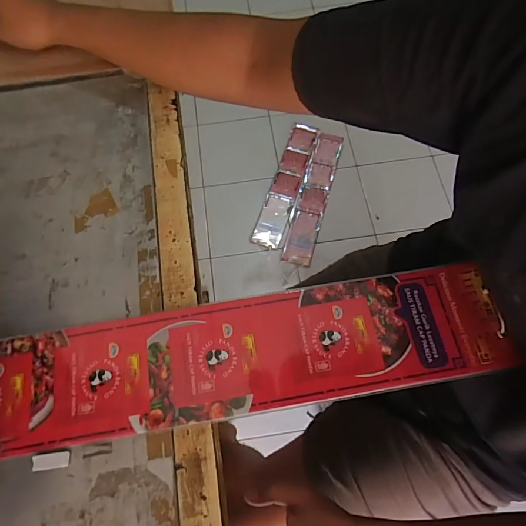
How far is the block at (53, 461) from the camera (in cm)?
32.1
